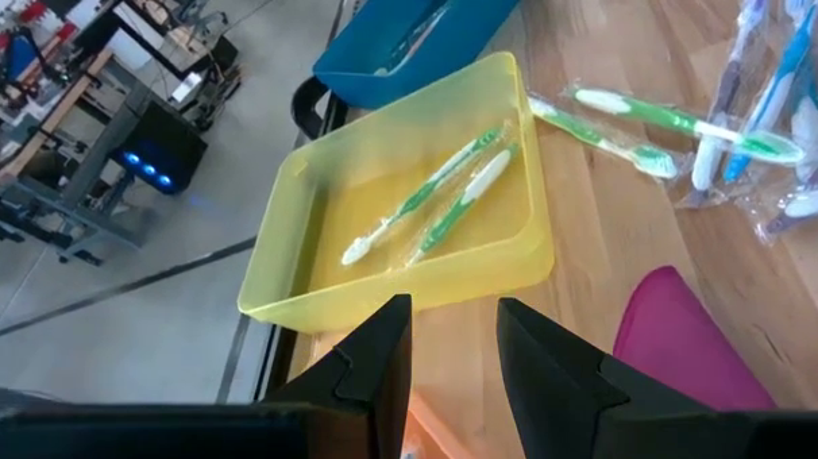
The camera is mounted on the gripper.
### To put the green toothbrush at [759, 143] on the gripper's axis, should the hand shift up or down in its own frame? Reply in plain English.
For pointing at the green toothbrush at [759, 143], the required vertical shift in gripper coordinates is up.

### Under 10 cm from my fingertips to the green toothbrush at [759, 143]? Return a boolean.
false

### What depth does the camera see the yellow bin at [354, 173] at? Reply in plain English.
In this image, the depth of the yellow bin at [354, 173] is roughly 46.6 cm.

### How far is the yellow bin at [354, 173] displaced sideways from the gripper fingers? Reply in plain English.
The horizontal offset in the image from the tool tip to the yellow bin at [354, 173] is 8.3 cm to the left.

